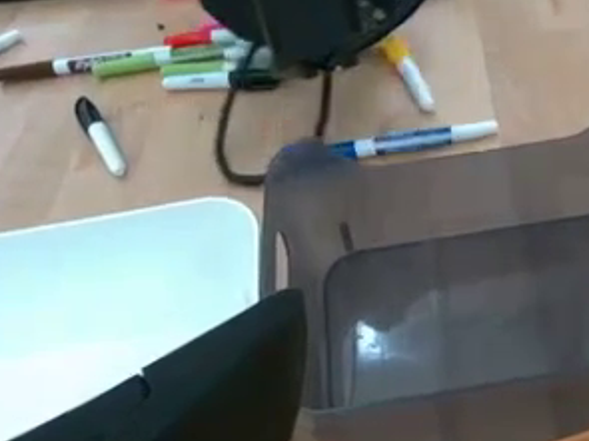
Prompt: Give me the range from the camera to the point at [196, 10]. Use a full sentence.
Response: By my estimate, the point at [196, 10] is 22.0 inches from the camera.

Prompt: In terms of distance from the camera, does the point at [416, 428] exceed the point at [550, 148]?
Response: No

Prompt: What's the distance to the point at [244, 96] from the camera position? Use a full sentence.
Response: In this image, the depth of the point at [244, 96] is roughly 18.4 inches.

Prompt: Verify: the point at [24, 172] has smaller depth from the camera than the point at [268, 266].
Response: No

